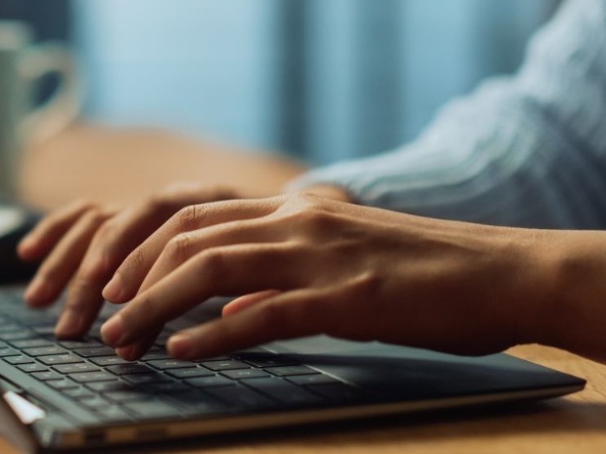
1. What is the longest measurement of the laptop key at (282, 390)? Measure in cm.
2.5 cm
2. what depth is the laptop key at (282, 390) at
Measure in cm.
64.2 cm
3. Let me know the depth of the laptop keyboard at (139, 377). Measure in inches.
26.0 in
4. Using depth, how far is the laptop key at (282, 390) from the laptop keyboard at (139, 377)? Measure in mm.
50 mm
